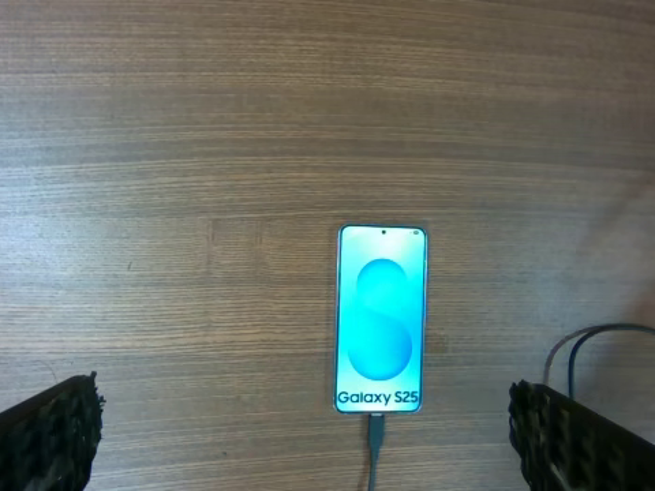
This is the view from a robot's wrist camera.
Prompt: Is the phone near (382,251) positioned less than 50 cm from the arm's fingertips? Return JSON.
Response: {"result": true}

